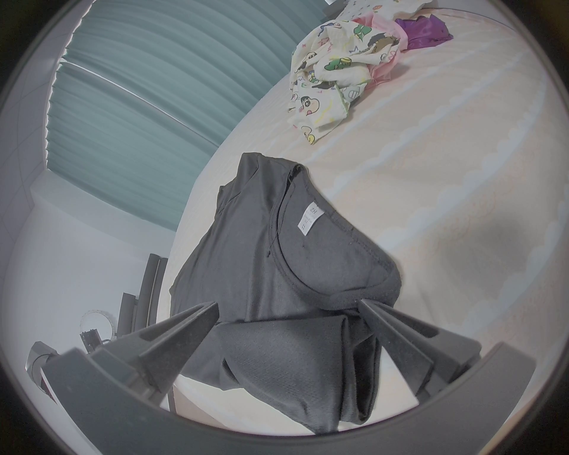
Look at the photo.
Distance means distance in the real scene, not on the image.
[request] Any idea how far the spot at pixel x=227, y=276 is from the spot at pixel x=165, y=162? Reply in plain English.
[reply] Around 194.4 cm, point to point.
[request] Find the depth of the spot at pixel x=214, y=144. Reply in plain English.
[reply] 139.9 cm or so.
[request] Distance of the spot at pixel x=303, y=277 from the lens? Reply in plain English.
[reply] Approximately 14.1 cm.
